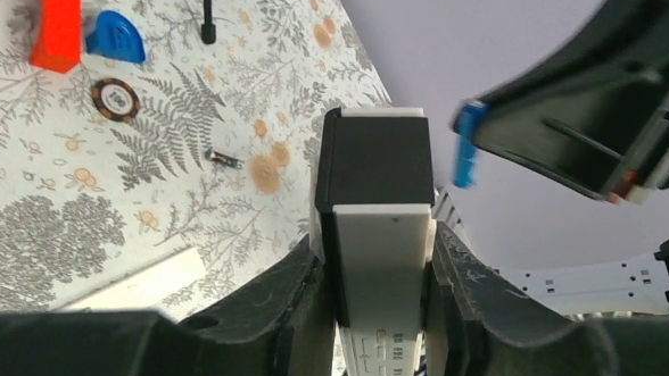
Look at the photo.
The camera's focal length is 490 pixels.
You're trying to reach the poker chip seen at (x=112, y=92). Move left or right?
Left.
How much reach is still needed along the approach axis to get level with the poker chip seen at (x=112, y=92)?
Approx. 233 mm.
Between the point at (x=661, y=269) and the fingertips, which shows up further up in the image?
The fingertips.
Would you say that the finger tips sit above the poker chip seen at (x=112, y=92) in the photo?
No.
